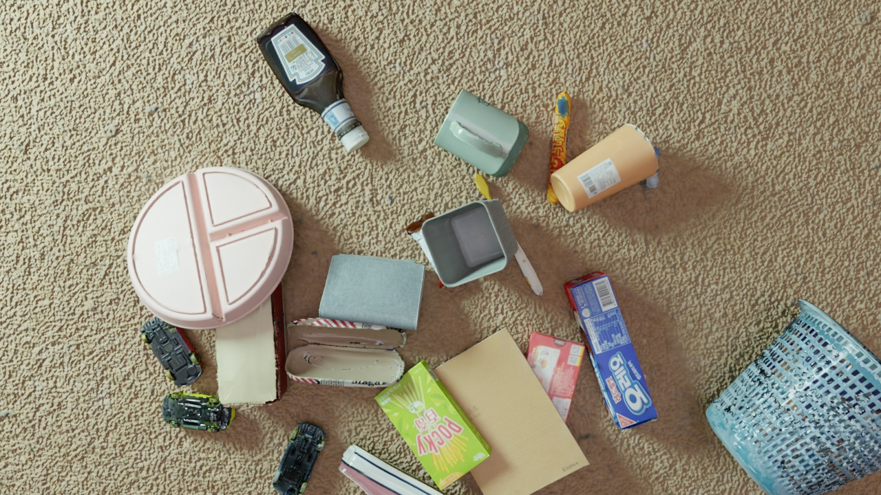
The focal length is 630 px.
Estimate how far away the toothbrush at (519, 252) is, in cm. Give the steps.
Edge pixels: (476, 173), (541, 295)
Physical span parallel to the image plane ≈ 19.2 cm
Span in the image = √((541 − 476)² + (295 − 173)²) = 138 px
Distance = focal length × physical span ÷ span in the image = 630 × 19.2 ÷ 138 = 87.7 cm
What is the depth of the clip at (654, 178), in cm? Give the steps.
Edge pixels: (659, 149), (643, 188)
Physical span parallel to the image plane ≈ 5.9 cm
Span in the image = √((659 − 643)² + (188 − 149)²) = 42 px
Distance = focal length × physical span ÷ span in the image = 630 × 5.9 ÷ 42 = 88.5 cm
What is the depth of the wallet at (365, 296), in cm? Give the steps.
Edge pixels: (325, 283), (421, 297)
Physical span parallel to the image plane ≈ 13.1 cm
Span in the image = √((421 − 325)² + (297 − 283)²) = 97 px
Distance = focal length × physical span ÷ span in the image = 630 × 13.1 ÷ 97 = 85.1 cm
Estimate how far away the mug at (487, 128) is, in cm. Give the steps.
Edge pixels: (446, 115), (519, 155)
Physical span parallel to the image plane ≈ 10.9 cm
Span in the image = √((519 − 446)² + (155 − 115)²) = 83 px
Distance = focal length × physical span ÷ span in the image = 630 × 10.9 ÷ 83 = 82.7 cm
